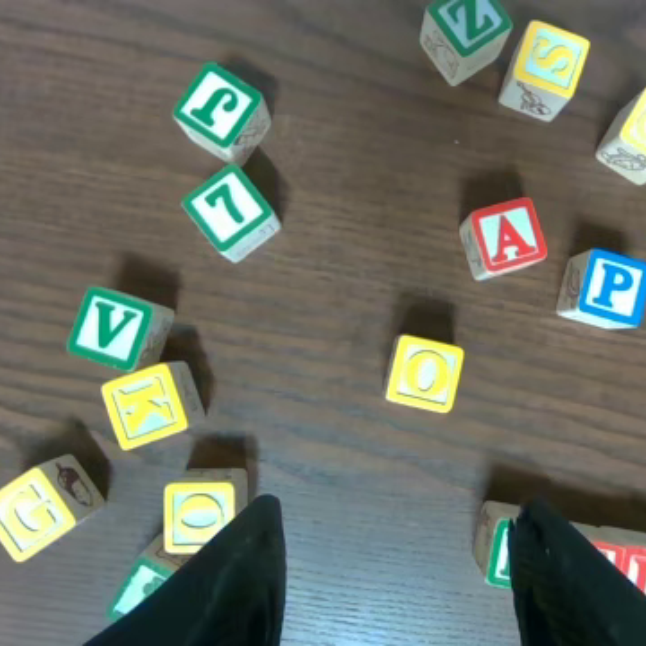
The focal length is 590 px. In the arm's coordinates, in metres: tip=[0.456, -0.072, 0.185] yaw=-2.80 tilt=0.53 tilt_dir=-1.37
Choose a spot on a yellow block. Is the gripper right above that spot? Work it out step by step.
Yellow block: at (427, 359)
Going straight down, the gripper lands at: (357, 420)
Offset right in the image ≈ 0.030 m
Offset up in the image ≈ 0.030 m
Image right, in the arm's axes = (cos(yaw), sin(yaw)) = (cos(-2.80), sin(-2.80)) = (-0.942, -0.335)
Image up, in the arm's axes = (-sin(yaw), cos(yaw)) = (0.335, -0.942)
Move = offset right * image right + offset up * image up = 0.030 * (-0.942, -0.335) + 0.030 * (0.335, -0.942) = (-0.018, -0.038) m
Goal = tip + move = (0.456, -0.072) + (-0.018, -0.038) = (0.438, -0.110) m
Length of the move = sqrt((-0.018)^2 + (-0.038)^2) = 0.042 m
Lined up (within 0.02 m)? 0.042 >= 0.02, so no
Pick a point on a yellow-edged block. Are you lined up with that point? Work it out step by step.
Yellow-edged block: at (151, 397)
Going straight down, the gripper lands at: (357, 420)
Offset right in the image ≈ -0.089 m
Offset up in the image ≈ 0.012 m
Image right, in the arm's axes = (cos(yaw), sin(yaw)) = (cos(-2.80), sin(-2.80)) = (-0.942, -0.335)
Image up, in the arm's axes = (-sin(yaw), cos(yaw)) = (0.335, -0.942)
Move = offset right * image right + offset up * image up = -0.089 * (-0.942, -0.335) + 0.012 * (0.335, -0.942) = (0.088, 0.019) m
Goal = tip + move = (0.456, -0.072) + (0.088, 0.019) = (0.544, -0.053) m
Length of the move = sqrt(0.088^2 + 0.019^2) = 0.090 m
Lined up (within 0.02 m)? 0.090 >= 0.02, so no
